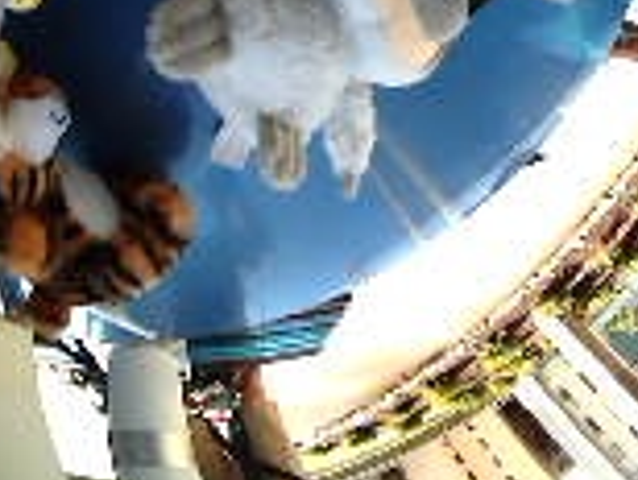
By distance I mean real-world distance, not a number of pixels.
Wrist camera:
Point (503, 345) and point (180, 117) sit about five hundred sixty-two centimetres from each other.
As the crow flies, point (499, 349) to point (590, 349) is one hundred fifty-two centimetres.
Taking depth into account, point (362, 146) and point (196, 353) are forty-five centimetres apart.
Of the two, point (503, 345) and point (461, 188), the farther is point (503, 345).
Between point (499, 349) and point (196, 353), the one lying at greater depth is point (499, 349).
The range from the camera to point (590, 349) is four hundred three centimetres.
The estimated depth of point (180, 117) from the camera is sixteen centimetres.
